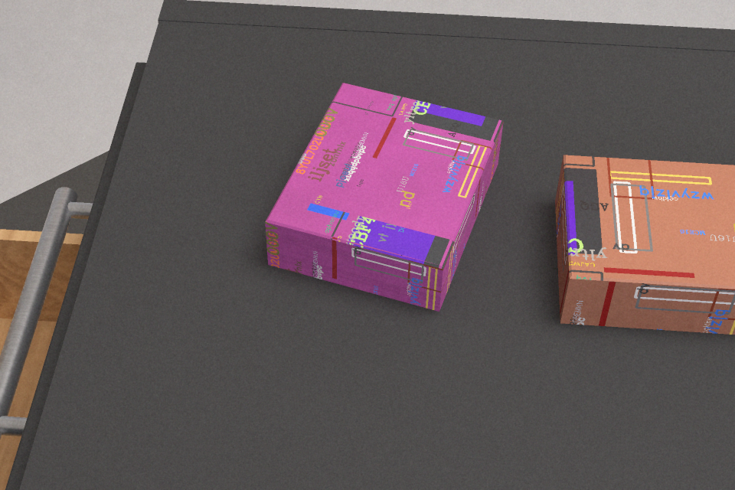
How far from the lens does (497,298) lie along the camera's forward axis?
0.48 metres

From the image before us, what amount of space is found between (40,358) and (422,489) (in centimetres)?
37.3

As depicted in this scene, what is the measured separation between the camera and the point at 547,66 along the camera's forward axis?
0.58 metres

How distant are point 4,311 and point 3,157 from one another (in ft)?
4.49

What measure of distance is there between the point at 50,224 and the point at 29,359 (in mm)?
171

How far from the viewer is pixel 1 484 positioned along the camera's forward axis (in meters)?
0.67

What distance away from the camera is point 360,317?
474 millimetres

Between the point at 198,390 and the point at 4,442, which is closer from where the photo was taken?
the point at 198,390

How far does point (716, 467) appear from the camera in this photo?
431 mm

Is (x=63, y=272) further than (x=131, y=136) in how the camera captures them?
Yes

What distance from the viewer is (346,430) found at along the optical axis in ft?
1.44

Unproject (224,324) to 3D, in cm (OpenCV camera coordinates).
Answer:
(-5.5, 3.0, 47.1)

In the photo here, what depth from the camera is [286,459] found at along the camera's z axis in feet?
1.41

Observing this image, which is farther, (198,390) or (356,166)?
(356,166)

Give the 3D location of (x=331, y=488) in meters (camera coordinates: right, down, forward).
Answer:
(-0.012, 0.084, 0.423)

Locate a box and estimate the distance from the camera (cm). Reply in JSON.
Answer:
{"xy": [385, 196], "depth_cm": 48.1}

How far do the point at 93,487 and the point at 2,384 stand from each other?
0.390ft

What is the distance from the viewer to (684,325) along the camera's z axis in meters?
0.47
